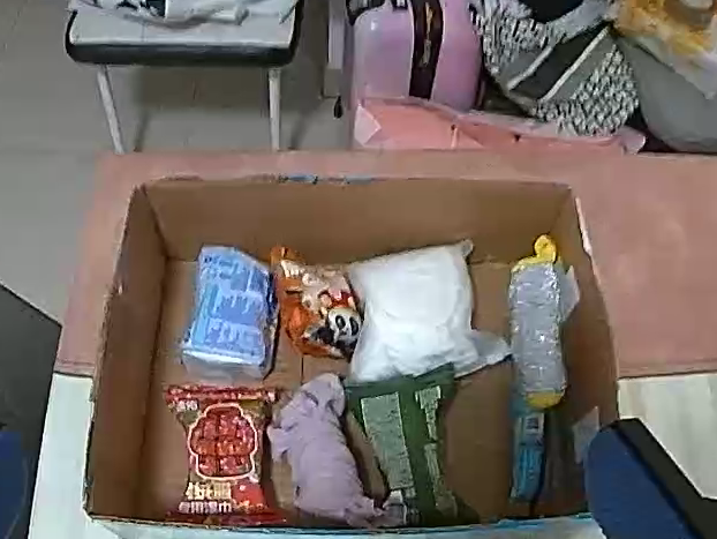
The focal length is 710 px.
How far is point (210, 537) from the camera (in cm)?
42.6
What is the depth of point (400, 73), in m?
1.204
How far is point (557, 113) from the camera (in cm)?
118.0
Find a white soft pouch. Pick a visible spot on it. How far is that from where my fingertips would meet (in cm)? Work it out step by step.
Where the fingertips would meet: pixel (301, 403), depth: about 13.1 cm
White soft pouch: pixel (415, 297), depth: about 51.8 cm
Ahead = object depth - fingertip depth = 51.8 - 13.1 = 38.7 cm
Right of the fingertips: about 8.4 cm
Down from the fingertips: about 2.3 cm
Straight-line distance = sqrt(ahead^2 + right^2 + down^2) = sqrt(38.7^2 + 8.4^2 + 2.3^2) = 39.7 cm
